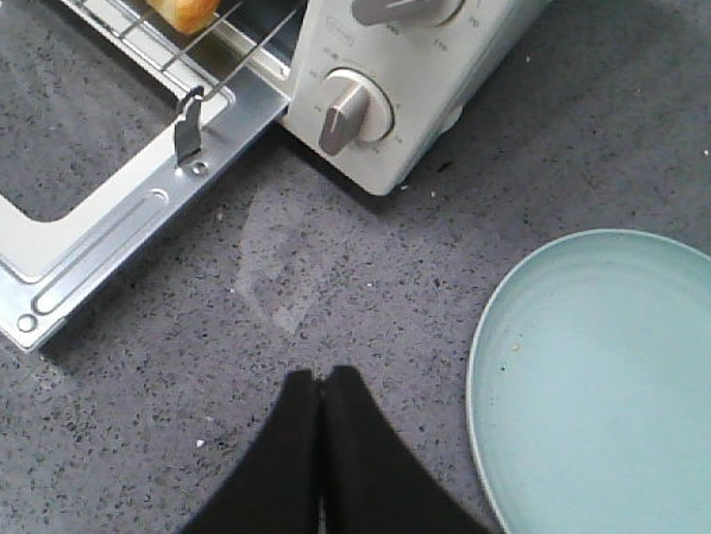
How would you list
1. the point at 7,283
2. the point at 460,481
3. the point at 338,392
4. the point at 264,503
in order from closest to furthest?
1. the point at 264,503
2. the point at 338,392
3. the point at 7,283
4. the point at 460,481

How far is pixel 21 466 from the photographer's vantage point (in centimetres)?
28.2

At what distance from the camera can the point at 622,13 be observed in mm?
490

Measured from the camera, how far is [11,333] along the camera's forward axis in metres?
0.267

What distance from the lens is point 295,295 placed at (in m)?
0.342

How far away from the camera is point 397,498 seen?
3.03 inches

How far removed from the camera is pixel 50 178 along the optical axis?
329 mm

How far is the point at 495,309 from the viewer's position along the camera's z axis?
346 millimetres

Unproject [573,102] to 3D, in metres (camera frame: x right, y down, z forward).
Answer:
(0.140, -0.106, 0.444)

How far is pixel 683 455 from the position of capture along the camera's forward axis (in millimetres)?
359

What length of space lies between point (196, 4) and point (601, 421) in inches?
10.86

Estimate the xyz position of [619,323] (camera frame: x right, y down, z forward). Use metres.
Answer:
(0.142, 0.030, 0.379)

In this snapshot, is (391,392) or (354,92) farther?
(391,392)

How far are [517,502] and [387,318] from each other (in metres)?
0.104

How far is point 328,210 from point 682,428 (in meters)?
0.213

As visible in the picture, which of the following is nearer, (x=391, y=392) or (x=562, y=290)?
(x=391, y=392)

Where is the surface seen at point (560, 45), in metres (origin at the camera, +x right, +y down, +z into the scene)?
(0.138, -0.149, 0.462)

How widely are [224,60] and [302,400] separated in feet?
0.885

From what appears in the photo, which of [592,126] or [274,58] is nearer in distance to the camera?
[274,58]

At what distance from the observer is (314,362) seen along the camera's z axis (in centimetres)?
33.1

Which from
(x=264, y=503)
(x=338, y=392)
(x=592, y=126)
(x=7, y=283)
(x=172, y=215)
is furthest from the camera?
(x=592, y=126)

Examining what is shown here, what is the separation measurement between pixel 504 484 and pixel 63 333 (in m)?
0.213

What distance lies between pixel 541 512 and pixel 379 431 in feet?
0.875
